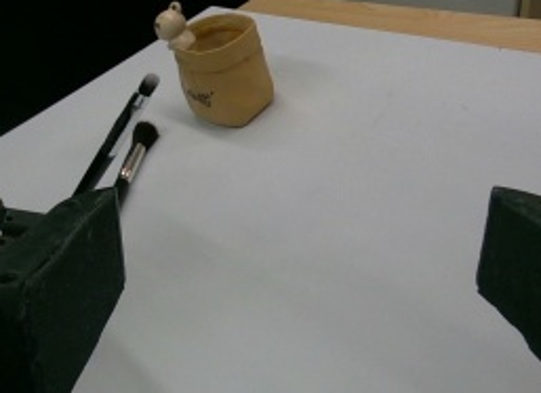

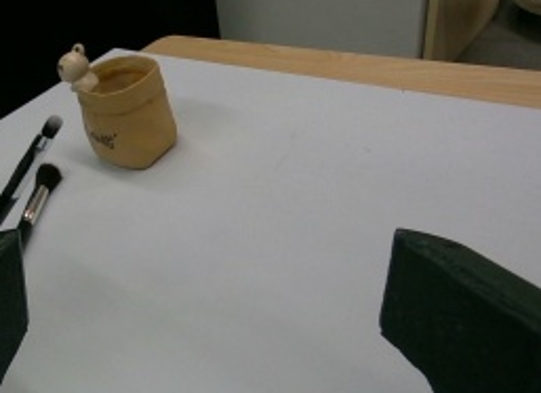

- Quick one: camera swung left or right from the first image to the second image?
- right
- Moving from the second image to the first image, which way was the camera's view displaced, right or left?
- left
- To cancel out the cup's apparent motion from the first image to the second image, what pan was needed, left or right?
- left
